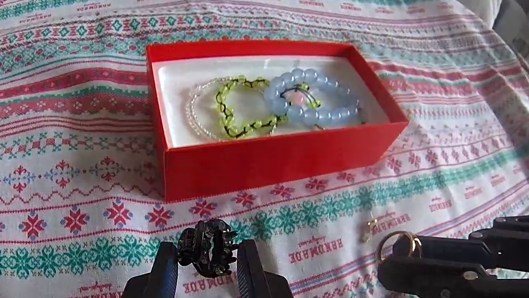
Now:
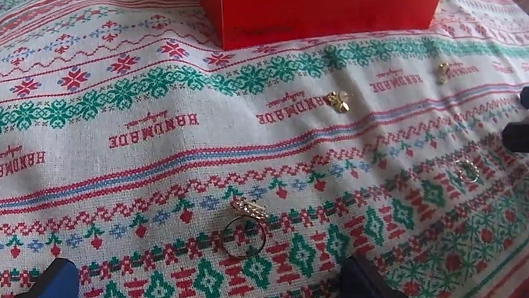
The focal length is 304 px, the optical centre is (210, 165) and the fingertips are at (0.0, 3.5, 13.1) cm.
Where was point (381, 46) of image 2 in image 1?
[312, 210]
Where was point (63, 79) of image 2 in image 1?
[23, 224]
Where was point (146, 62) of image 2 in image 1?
[95, 227]
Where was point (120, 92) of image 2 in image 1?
[73, 256]
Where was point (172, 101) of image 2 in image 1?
[115, 276]
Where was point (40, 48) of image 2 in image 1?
[0, 178]
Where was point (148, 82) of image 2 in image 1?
[96, 253]
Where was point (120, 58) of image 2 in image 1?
[72, 211]
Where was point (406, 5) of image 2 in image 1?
[351, 157]
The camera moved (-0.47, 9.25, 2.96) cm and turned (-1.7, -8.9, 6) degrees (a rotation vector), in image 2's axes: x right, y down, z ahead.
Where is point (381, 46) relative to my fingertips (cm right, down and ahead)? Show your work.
Same point in image 1: (312, 210)
Lens distortion: too large to triangulate
Depth ≈ 16.7 cm
Right of the camera ≈ 11.4 cm
Down from the camera ≈ -7.9 cm
From the fingertips = (right, down, depth) - fingertips = (11.4, -7.9, 16.7) - (0.0, 3.5, 13.1) = (11.4, -11.4, 3.6) cm
If I closed now, would that point be between the fingertips? no
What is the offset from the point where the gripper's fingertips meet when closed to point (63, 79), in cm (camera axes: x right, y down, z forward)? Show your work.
Same point in image 1: (23, 224)
Lens distortion: too large to triangulate
Depth ≈ 15.2 cm
Right of the camera ≈ -8.3 cm
Down from the camera ≈ -4.8 cm
From the fingertips = (right, down, depth) - fingertips = (-8.3, -4.8, 15.2) - (0.0, 3.5, 13.1) = (-8.3, -8.3, 2.1) cm
If I closed now, would that point be between the fingertips? no
